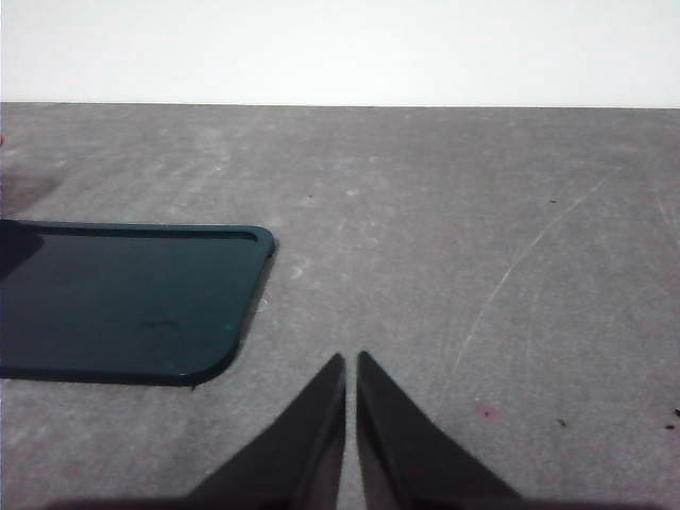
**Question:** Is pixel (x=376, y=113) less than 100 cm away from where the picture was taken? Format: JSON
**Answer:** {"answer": true}

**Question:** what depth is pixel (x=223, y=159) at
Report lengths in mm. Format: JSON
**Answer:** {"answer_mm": 532}

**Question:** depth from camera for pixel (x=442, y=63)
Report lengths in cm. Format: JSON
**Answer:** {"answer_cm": 64.1}

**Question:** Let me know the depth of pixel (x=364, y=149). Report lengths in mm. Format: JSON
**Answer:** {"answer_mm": 553}

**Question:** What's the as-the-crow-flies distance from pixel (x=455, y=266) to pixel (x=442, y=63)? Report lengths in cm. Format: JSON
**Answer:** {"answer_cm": 39.0}

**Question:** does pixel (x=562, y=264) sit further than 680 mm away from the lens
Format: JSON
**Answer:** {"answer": false}

